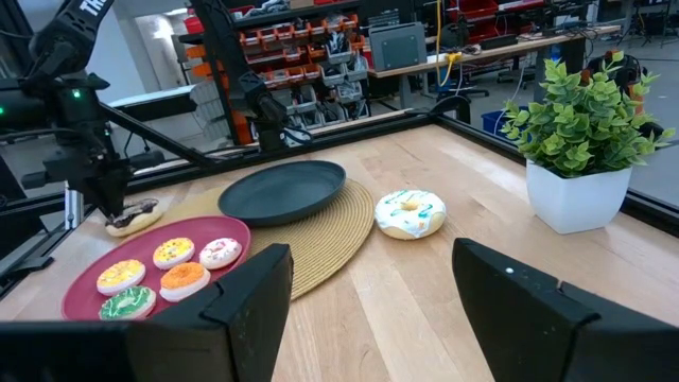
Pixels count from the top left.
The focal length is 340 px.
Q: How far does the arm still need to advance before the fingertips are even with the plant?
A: 213 mm.
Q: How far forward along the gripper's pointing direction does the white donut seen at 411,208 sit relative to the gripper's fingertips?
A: 270 mm.
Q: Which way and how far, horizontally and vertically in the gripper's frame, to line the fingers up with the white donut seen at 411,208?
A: 70 mm right; 101 mm down.
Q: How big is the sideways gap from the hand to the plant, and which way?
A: 200 mm right.
